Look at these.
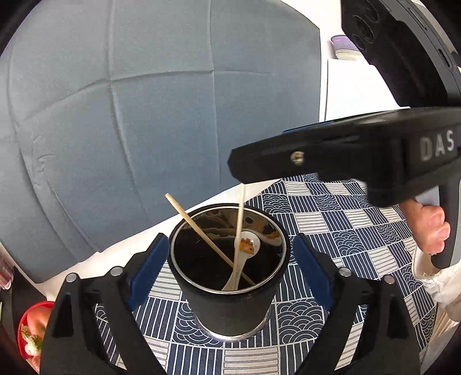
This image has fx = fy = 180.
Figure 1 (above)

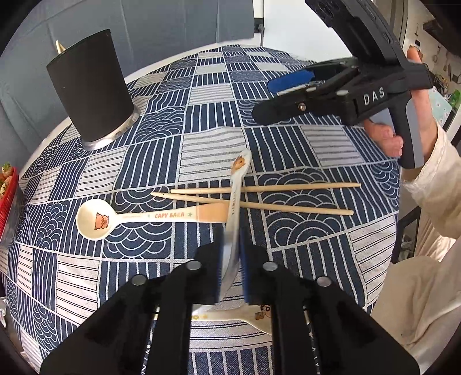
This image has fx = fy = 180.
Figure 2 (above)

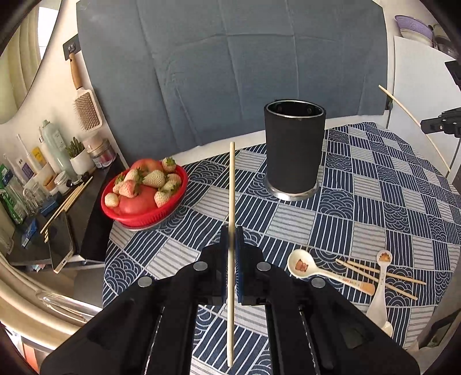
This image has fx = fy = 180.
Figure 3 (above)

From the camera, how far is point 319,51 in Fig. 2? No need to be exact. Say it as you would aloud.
Fifty-five centimetres.
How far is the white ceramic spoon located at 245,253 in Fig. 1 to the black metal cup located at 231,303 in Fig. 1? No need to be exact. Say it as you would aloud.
Nine centimetres.
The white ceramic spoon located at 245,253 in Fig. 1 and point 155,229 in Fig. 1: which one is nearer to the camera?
The white ceramic spoon located at 245,253 in Fig. 1.
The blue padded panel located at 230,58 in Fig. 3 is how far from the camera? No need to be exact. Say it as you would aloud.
Thirty-eight centimetres.
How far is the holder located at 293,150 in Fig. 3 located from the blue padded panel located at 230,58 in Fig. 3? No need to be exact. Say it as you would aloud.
Thirty-two centimetres.
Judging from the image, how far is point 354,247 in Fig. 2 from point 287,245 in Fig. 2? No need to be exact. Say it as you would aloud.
Seven centimetres.
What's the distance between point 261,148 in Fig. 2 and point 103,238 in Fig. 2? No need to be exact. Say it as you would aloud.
Nineteen centimetres.
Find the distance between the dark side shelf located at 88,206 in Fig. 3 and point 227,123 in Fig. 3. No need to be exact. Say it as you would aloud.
Forty-four centimetres.
